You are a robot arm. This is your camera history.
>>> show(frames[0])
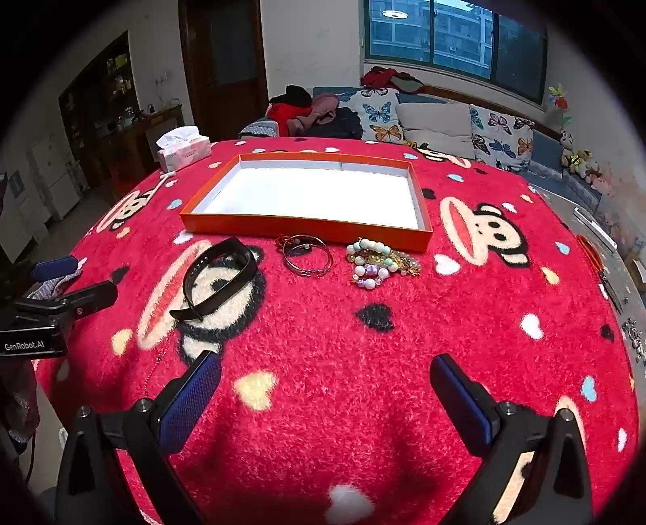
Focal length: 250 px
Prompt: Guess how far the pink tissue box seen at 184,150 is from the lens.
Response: about 44.8 cm

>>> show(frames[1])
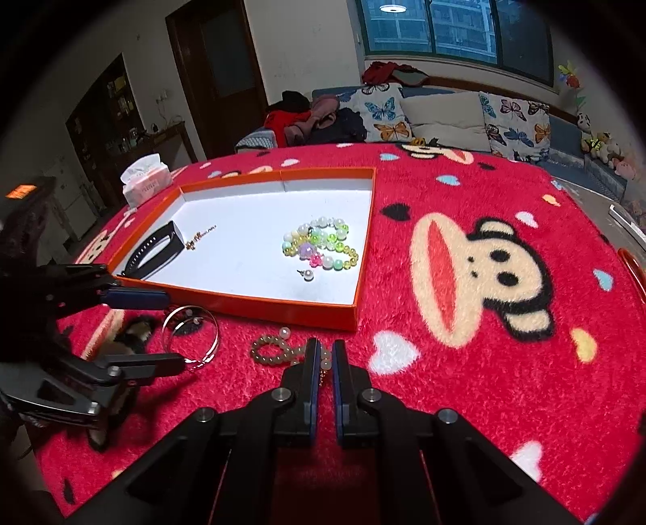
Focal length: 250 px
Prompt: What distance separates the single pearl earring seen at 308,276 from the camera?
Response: about 19.8 cm

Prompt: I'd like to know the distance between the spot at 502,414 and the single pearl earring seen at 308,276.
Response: about 17.3 cm

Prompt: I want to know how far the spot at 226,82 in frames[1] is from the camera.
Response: about 175.5 cm

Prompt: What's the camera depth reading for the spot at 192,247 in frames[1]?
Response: about 25.4 cm

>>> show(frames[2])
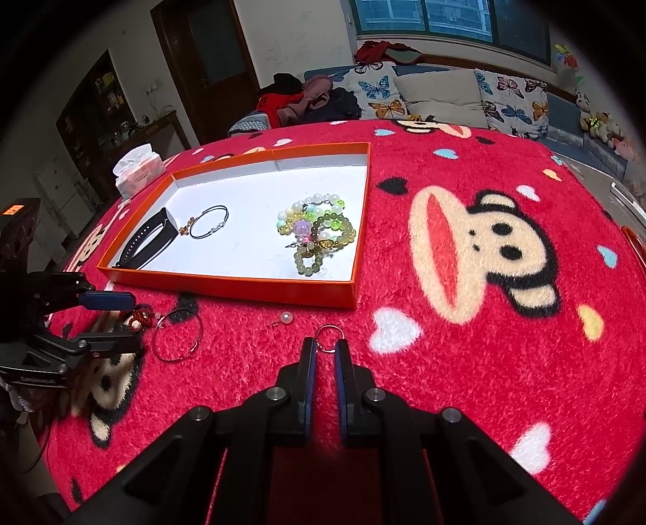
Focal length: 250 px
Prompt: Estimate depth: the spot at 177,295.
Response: about 19.2 cm

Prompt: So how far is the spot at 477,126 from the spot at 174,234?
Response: about 172.9 cm

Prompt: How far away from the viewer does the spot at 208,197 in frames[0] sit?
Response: about 32.6 cm

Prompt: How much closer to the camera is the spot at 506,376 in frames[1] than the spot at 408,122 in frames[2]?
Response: 23.3 cm

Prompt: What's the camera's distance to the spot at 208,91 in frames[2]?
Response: about 174.5 cm

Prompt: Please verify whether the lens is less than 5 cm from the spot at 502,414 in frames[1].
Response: no

